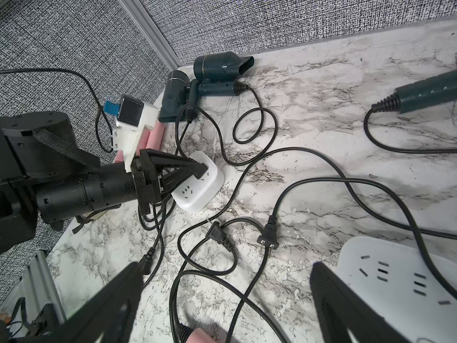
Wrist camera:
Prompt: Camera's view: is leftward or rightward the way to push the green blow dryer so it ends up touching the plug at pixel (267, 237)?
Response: Leftward.

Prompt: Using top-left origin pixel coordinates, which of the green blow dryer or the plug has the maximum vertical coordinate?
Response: The plug.

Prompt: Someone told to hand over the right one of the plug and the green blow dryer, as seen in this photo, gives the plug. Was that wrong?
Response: Yes.

